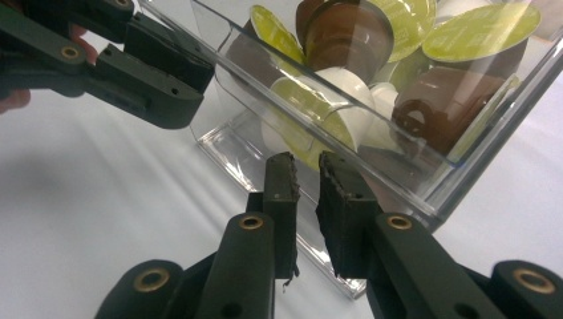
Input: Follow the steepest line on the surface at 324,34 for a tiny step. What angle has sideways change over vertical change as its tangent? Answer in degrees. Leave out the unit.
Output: 70
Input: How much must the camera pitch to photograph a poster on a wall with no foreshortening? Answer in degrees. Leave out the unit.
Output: 55
